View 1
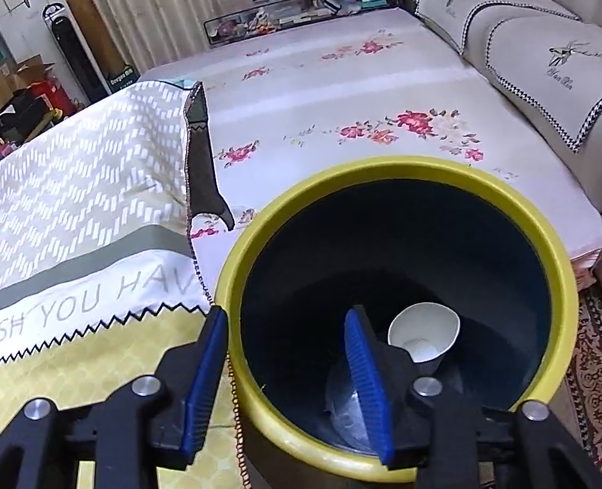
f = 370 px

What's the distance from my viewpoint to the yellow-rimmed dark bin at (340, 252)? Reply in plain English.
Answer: The yellow-rimmed dark bin at (340, 252) is at a depth of 0.322 m.
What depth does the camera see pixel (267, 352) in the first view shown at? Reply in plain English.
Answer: Pixel (267, 352) in the first view shown appears at a camera distance of 0.260 m.
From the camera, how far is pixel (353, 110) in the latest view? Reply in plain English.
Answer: Pixel (353, 110) in the latest view has a depth from the camera of 1.220 m.
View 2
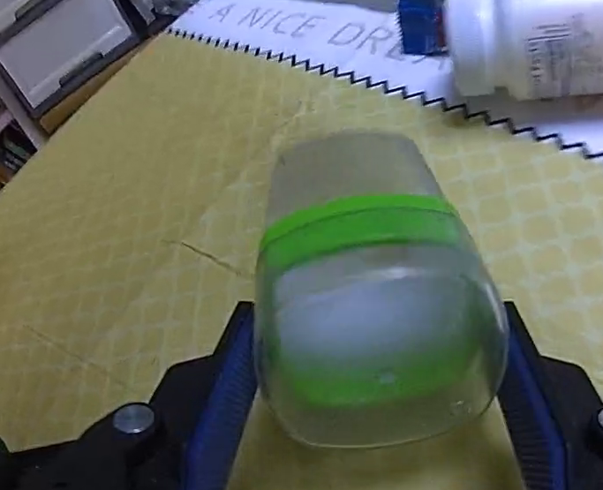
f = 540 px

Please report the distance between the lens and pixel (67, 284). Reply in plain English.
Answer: From the look of it, pixel (67, 284) is 0.222 m from the camera.
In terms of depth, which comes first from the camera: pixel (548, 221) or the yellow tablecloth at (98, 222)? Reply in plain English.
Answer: Looking at pixel (548, 221) and the yellow tablecloth at (98, 222), the camera sits closer to pixel (548, 221).
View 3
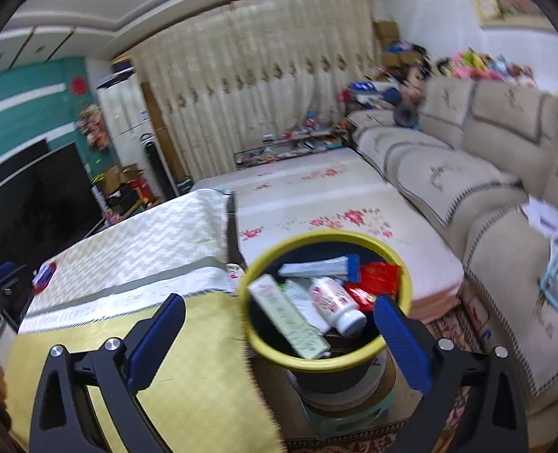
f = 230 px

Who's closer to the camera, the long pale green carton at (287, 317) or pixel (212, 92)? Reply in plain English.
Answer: Between the long pale green carton at (287, 317) and pixel (212, 92), the lens is nearest to the long pale green carton at (287, 317).
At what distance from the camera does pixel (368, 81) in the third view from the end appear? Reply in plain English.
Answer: Relative to the camera, pixel (368, 81) in the third view from the end sits at a depth of 1.340 m.
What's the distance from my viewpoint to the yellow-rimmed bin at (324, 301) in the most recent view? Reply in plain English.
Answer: Along the camera's viewing axis, the yellow-rimmed bin at (324, 301) in the most recent view is 0.291 m out.
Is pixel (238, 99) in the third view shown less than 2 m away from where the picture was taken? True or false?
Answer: false
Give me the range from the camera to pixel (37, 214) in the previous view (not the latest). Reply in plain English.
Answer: Along the camera's viewing axis, pixel (37, 214) in the previous view (not the latest) is 0.266 m out.
